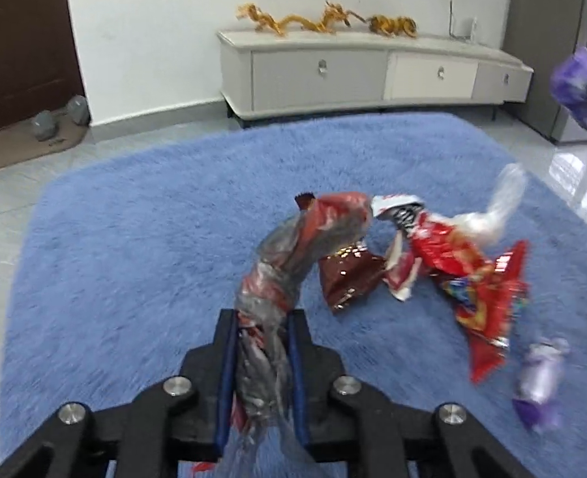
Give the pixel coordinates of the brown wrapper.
(x=346, y=279)
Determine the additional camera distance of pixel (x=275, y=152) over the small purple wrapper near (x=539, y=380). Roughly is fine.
about 204 millimetres
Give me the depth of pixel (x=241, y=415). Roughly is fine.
about 102 millimetres
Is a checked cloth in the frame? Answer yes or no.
no
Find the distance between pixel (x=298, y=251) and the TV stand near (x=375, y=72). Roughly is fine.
about 1401 millimetres
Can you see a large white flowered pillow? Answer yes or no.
no
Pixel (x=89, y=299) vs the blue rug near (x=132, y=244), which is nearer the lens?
pixel (x=89, y=299)
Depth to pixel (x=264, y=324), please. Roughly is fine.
about 110 millimetres
